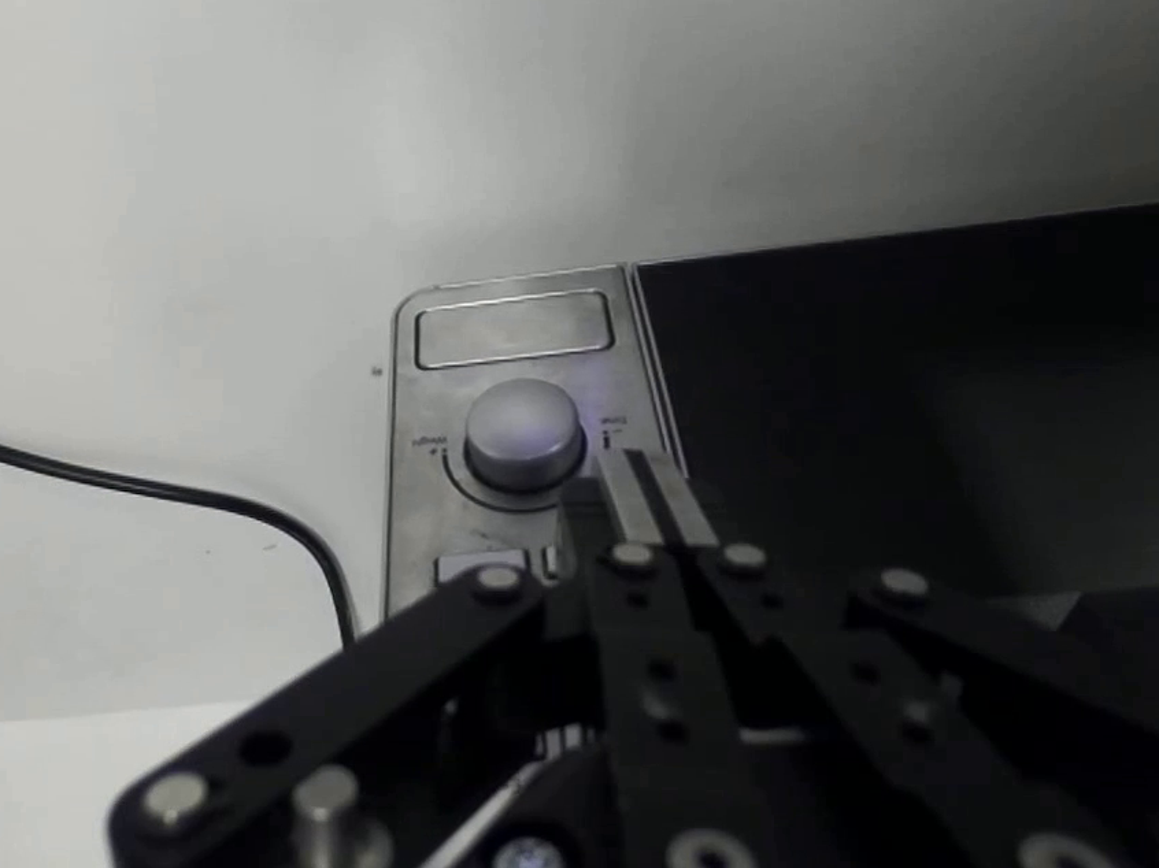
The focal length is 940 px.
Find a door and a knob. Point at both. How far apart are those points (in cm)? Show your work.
Door: pixel (956, 414), depth ≈ 24.6 cm
Knob: pixel (525, 431), depth ≈ 24.5 cm
Offset across the image ≈ 11.3 cm
Depth offset = 24.6 − 24.5 = 0.1 cm
Straight-line distance = √(offset across the image² + depth offset²) = √(11.3² + 0.1²) = 11.3 cm
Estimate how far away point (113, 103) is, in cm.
27.5
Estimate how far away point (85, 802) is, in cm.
52.6
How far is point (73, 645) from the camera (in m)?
0.499
